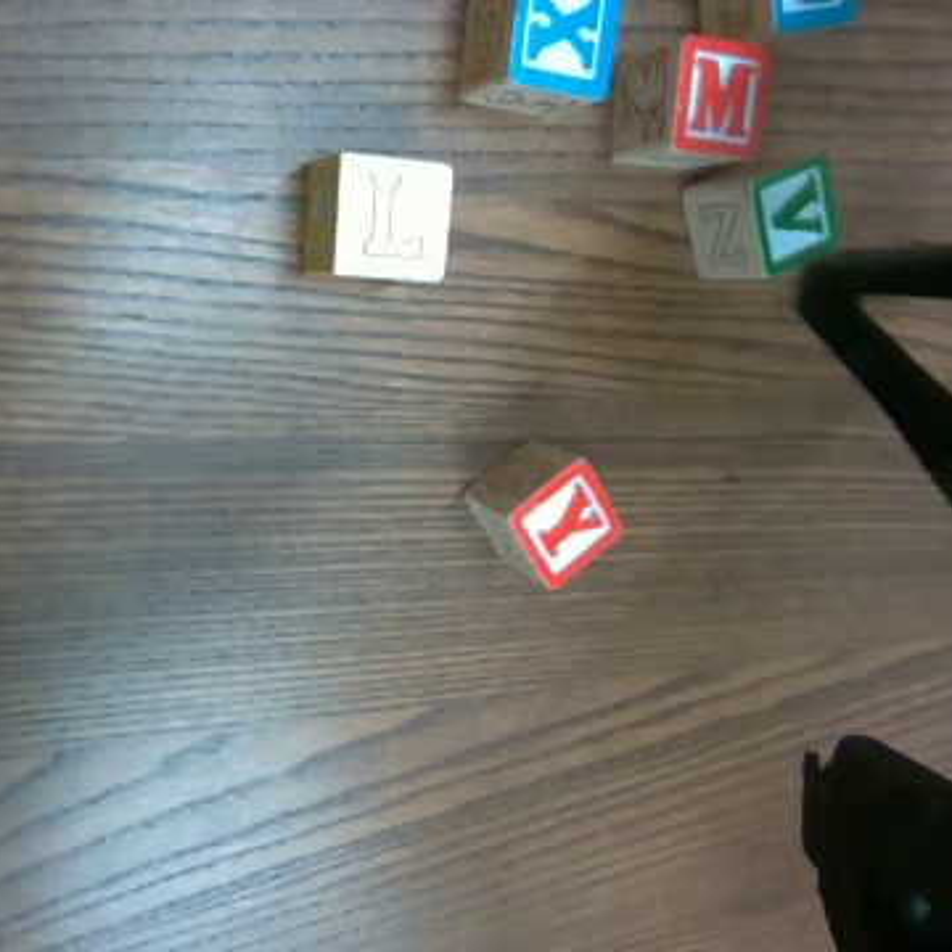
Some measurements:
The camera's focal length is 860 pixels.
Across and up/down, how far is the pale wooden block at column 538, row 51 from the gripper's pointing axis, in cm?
right by 4.5; up by 7.4

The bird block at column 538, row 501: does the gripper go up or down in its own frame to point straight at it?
down

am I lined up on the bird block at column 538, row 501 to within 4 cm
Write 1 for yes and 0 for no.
0

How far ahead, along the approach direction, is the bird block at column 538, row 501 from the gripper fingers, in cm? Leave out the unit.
14.9

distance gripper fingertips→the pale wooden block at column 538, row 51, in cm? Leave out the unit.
19.2

